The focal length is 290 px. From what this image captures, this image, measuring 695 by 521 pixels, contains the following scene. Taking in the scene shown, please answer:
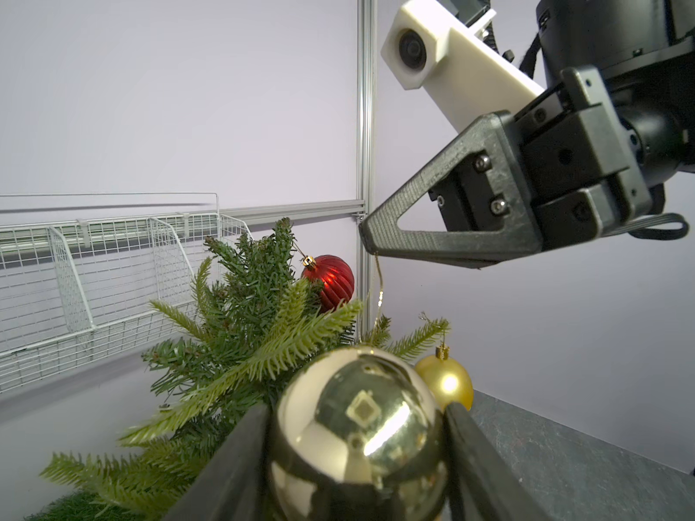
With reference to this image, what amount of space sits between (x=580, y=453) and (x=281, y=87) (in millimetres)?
862

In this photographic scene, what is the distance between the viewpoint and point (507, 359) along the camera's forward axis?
0.661 meters

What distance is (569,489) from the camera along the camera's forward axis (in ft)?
1.502

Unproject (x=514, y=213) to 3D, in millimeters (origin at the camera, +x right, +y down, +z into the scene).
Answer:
(71, -19, 124)

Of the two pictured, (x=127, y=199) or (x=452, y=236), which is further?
(x=127, y=199)

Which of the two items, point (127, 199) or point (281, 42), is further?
point (281, 42)

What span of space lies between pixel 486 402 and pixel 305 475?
70.4cm

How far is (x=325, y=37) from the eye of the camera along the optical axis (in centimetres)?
67.7

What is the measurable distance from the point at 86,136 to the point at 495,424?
0.810 metres

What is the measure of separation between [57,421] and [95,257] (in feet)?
0.719

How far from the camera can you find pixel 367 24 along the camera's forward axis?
75.2cm

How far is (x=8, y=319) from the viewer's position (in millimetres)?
365

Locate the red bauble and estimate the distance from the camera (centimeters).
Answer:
(332, 281), 28.9 centimeters

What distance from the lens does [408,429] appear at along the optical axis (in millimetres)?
71

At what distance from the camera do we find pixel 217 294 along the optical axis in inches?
8.73

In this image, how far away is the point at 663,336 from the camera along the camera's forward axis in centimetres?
51.3

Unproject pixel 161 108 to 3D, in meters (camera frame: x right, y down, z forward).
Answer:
(-0.283, -0.217, 0.445)

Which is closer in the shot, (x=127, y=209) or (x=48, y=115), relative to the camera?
(x=48, y=115)
